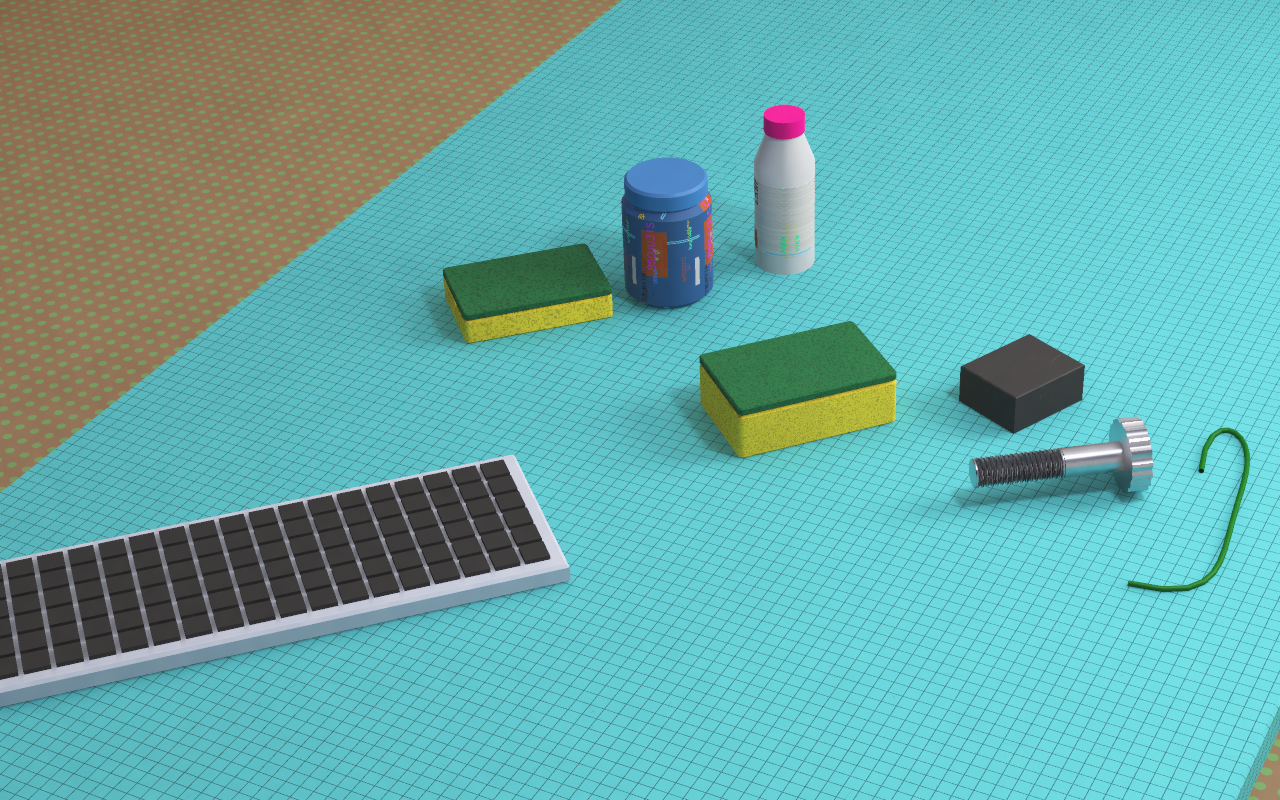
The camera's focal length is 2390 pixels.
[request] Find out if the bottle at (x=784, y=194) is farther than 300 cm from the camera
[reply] No.
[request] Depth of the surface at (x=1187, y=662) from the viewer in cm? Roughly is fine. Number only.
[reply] 139
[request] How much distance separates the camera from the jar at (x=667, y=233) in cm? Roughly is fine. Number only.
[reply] 170
